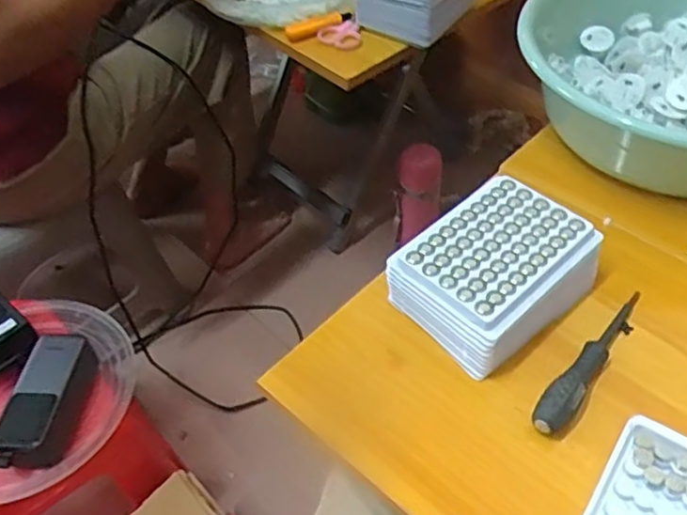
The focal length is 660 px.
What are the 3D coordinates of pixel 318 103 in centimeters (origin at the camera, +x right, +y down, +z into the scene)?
(-4.8, -29.2, 125.8)

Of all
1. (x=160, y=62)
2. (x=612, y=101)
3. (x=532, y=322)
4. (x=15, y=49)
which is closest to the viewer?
(x=532, y=322)

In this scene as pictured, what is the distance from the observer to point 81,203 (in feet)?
2.384

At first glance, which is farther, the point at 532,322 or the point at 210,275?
the point at 210,275

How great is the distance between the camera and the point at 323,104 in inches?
50.07

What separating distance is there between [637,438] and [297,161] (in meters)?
1.022

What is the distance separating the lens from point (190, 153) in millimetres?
1110

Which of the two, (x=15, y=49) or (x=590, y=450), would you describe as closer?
(x=590, y=450)

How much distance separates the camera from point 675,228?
521 mm

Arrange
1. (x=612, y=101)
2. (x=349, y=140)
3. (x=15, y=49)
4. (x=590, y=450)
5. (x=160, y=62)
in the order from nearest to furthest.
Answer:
(x=590, y=450)
(x=15, y=49)
(x=612, y=101)
(x=160, y=62)
(x=349, y=140)

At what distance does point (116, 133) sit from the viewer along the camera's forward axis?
778 mm

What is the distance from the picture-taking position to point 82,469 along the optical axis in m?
0.624

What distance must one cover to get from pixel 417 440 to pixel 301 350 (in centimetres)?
10.1

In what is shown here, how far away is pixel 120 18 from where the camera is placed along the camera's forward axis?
2.320 feet

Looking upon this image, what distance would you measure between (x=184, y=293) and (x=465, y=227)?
2.019ft

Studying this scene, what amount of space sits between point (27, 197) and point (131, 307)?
27.1 cm

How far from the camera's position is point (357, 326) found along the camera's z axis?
0.470 metres

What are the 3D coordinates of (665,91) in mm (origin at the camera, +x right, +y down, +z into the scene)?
(270, -139, 543)

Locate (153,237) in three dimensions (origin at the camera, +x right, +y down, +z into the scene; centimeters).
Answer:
(-25.8, -2.7, 90.9)

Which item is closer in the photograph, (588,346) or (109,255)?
(588,346)

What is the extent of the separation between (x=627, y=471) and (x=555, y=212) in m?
0.178

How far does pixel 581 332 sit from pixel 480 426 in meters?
0.101

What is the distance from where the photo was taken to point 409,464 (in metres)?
0.420
